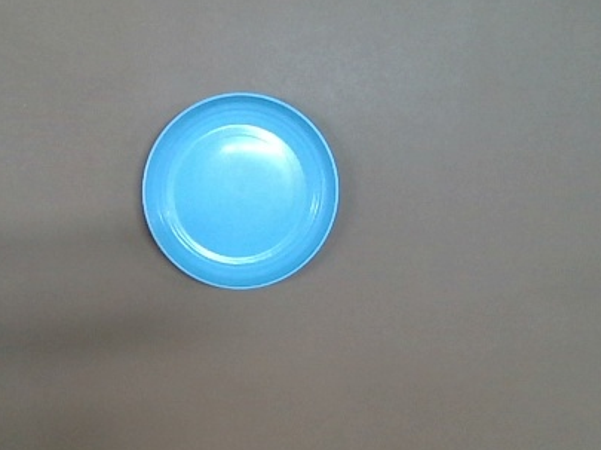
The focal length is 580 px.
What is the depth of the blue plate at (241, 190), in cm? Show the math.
Actual size ≈ 19.9 cm
Edge pixels: (141, 190), (339, 190)
Size in the image = 339 − 141 = 198 px
Distance from the camera = focal length × actual size / size in the image = 580 × 19.9 / 198 = 58.3 cm
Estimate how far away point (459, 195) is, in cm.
60.2
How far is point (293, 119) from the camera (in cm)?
57.3
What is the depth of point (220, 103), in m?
0.568
